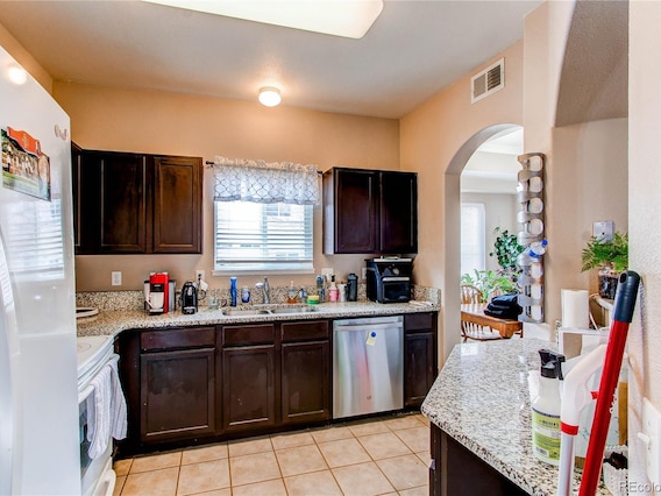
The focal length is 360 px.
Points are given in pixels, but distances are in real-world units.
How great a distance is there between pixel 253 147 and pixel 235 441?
8.16ft

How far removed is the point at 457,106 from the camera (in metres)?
3.04

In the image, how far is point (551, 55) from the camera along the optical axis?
6.11ft

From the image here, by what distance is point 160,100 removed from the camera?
123 inches

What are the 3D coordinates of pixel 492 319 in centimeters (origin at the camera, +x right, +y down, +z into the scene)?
(172, 76, 390)

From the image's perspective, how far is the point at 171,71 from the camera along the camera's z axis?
9.07 feet

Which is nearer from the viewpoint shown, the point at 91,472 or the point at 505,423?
the point at 505,423

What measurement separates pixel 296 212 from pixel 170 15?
184 cm

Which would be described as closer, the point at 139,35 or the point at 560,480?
the point at 560,480

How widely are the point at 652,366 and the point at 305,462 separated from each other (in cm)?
232

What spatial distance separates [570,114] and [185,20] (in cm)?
221

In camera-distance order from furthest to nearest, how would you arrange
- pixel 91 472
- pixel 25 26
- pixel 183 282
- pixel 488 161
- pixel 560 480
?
1. pixel 488 161
2. pixel 183 282
3. pixel 25 26
4. pixel 91 472
5. pixel 560 480

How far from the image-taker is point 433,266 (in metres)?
3.37

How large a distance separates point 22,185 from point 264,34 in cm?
189

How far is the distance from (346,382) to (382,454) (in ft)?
1.93

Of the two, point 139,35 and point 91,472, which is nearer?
point 91,472

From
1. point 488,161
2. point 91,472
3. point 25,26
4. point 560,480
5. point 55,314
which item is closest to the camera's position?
point 560,480

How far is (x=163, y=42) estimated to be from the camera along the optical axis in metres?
2.37

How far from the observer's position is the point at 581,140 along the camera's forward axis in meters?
1.97

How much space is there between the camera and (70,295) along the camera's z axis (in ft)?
3.95

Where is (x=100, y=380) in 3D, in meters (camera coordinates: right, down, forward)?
(-1.19, 0.68, 1.85)

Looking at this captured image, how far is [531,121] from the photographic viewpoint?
213 cm

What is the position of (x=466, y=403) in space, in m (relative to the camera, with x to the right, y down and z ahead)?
(0.46, 0.53, 1.26)
